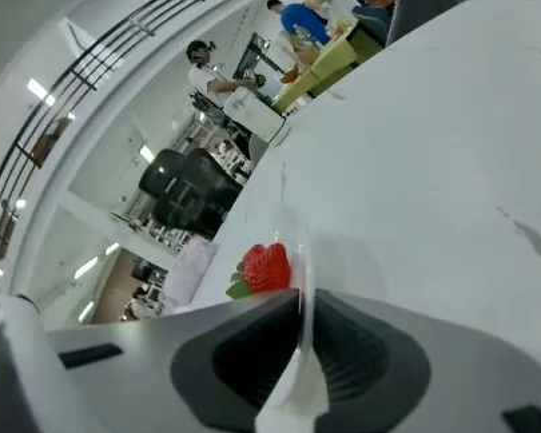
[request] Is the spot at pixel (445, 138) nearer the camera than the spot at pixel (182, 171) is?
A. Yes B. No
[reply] A
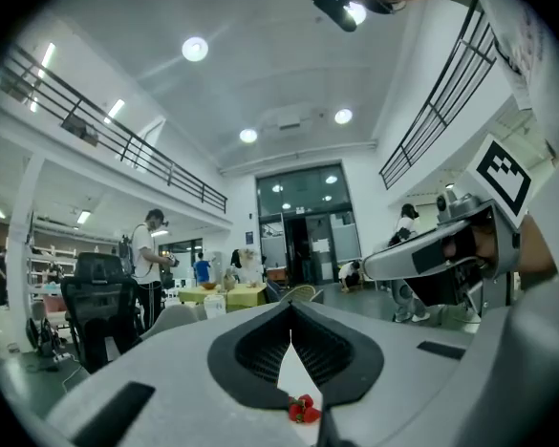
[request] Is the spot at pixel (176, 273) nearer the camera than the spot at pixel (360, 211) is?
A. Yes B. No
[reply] B
